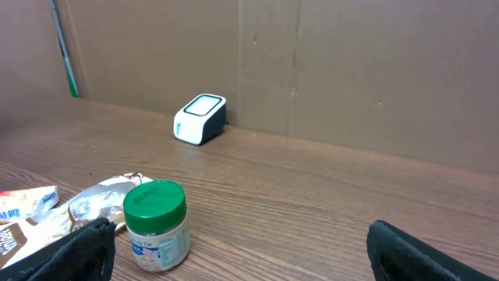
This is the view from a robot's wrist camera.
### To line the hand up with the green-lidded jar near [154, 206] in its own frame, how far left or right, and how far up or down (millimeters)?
left: 98 millimeters, down: 103 millimeters

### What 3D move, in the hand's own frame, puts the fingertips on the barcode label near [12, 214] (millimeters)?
left: 315 millimeters, down: 160 millimeters, forward: 190 millimeters

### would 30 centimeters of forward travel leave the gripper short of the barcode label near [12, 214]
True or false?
false

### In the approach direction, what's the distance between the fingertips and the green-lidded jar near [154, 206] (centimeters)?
around 14 centimeters

